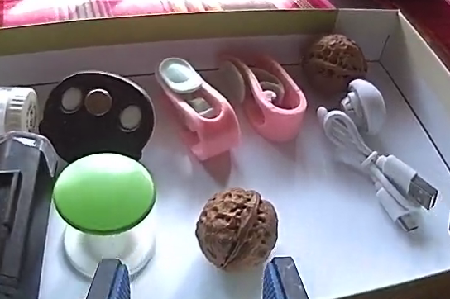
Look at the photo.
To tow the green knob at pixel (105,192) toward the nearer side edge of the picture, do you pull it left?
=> yes
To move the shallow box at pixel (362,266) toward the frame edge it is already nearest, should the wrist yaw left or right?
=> left
